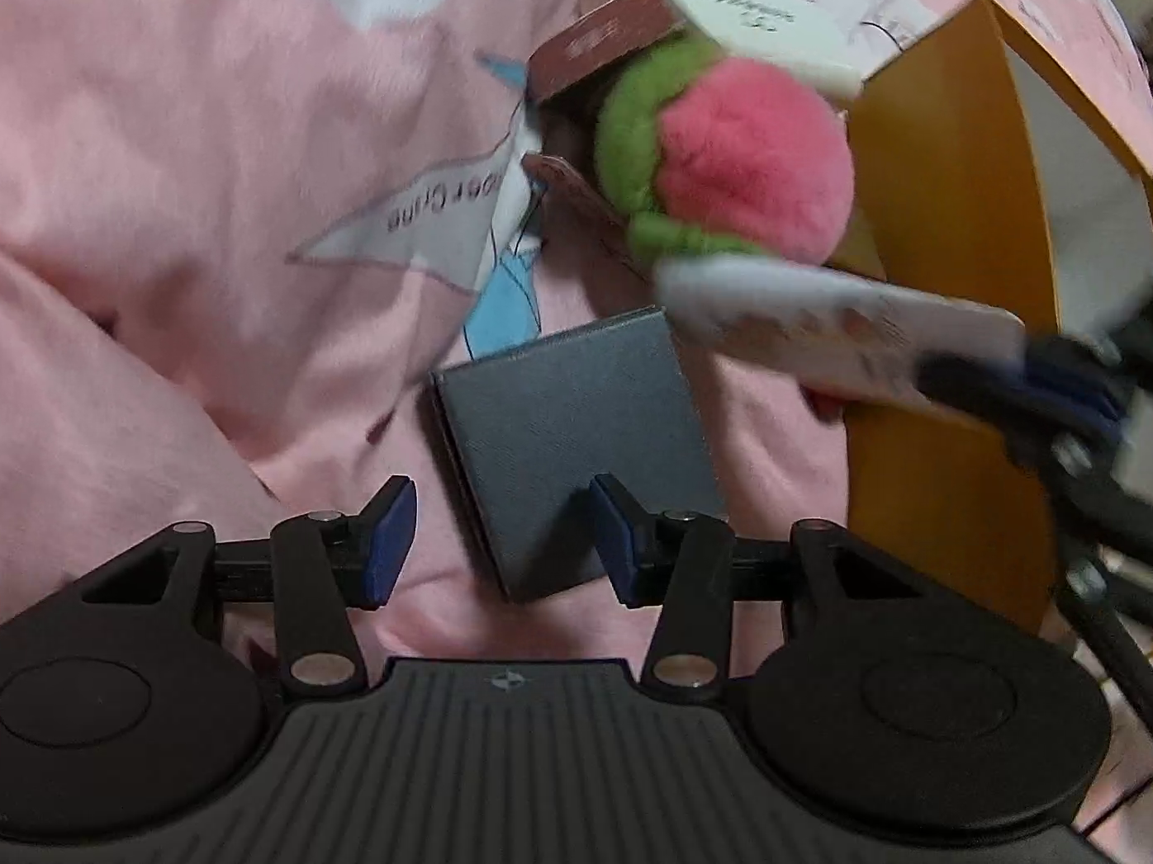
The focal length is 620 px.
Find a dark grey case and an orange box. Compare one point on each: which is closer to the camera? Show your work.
Dark grey case: pixel (570, 429), depth ~ 17.5 cm
Orange box: pixel (950, 223), depth ~ 20.5 cm
Depths: 17.5 < 20.5
Answer: dark grey case
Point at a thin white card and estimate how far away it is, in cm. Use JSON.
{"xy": [834, 330], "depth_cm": 14.2}
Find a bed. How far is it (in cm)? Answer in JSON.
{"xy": [132, 165], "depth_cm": 9.3}
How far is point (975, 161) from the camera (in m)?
0.193
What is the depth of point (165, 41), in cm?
9.3
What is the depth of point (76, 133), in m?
0.086
